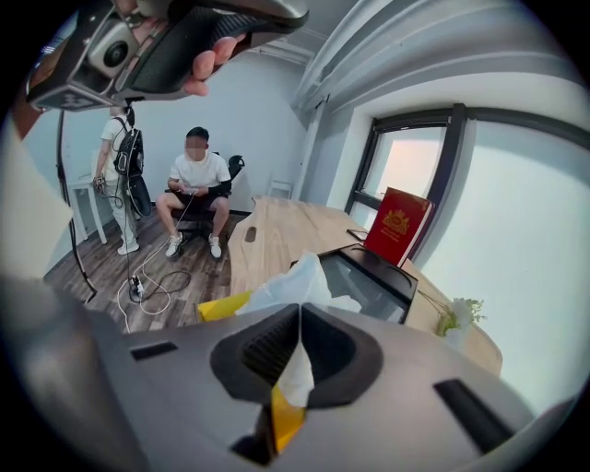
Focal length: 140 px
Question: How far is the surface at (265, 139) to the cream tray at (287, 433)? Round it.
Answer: Cream tray not visible.

Question: The surface at (359, 148) is how far from the camera? Round it.
Answer: 1.3 meters.

Question: Give the pixel coordinates of a black tray.
Answer: (371, 277)

Question: how far apart the surface at (360, 204) and the person at (195, 185)
Round it.
Answer: 1.7 meters.

